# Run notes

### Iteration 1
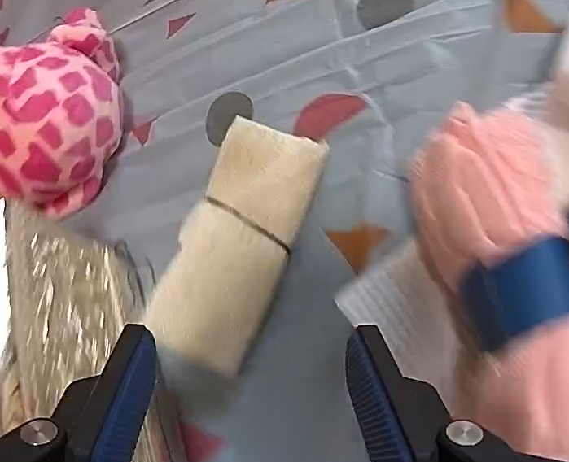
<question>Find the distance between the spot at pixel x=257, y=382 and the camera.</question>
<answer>0.205m</answer>
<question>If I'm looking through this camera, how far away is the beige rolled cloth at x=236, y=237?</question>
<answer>0.208m</answer>

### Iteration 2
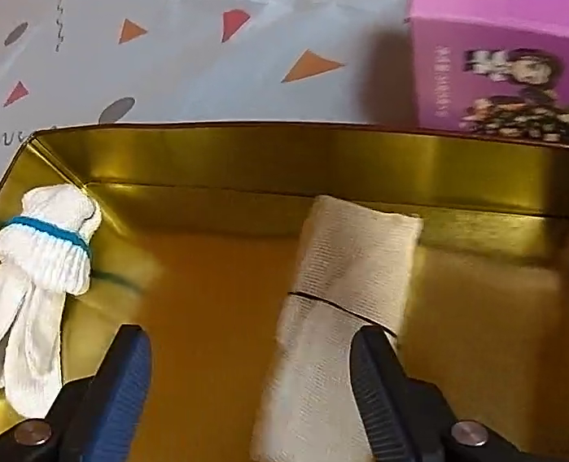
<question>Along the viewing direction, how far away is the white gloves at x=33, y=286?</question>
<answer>0.214m</answer>
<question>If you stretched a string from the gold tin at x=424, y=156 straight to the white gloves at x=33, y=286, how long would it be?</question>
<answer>0.181m</answer>
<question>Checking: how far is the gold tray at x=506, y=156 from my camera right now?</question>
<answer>0.166m</answer>

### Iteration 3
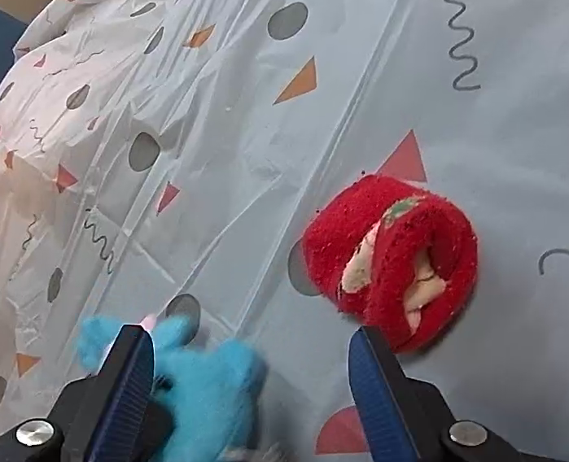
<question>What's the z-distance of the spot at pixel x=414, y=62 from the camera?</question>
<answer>0.236m</answer>
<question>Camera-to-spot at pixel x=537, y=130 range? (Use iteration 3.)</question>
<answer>0.183m</answer>
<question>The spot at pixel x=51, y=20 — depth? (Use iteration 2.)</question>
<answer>0.401m</answer>
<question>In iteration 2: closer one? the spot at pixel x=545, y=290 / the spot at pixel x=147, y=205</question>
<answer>the spot at pixel x=545, y=290</answer>
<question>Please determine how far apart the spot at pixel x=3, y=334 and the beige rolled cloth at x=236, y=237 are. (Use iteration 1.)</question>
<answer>0.101m</answer>
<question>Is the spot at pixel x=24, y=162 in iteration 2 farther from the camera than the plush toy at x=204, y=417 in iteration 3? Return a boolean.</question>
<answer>true</answer>
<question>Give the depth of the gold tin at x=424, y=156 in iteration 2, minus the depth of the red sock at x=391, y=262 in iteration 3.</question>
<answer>0.029m</answer>
